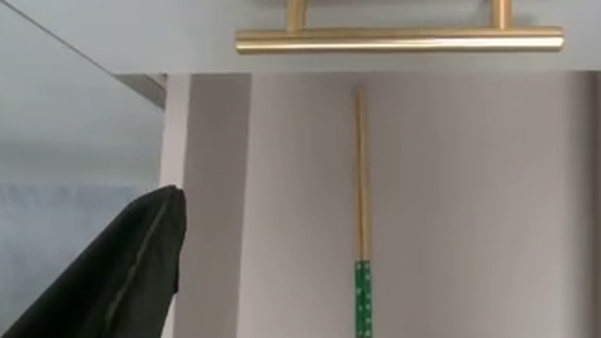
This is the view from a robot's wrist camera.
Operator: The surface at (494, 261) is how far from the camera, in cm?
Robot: 53.2 cm
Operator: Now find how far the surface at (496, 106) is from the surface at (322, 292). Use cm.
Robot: 24.3 cm
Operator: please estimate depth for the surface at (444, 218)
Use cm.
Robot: 55.1 cm
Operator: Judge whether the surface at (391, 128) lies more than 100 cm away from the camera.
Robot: nope
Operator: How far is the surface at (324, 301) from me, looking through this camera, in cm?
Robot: 55.3 cm
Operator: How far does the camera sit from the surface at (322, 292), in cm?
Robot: 55.6 cm
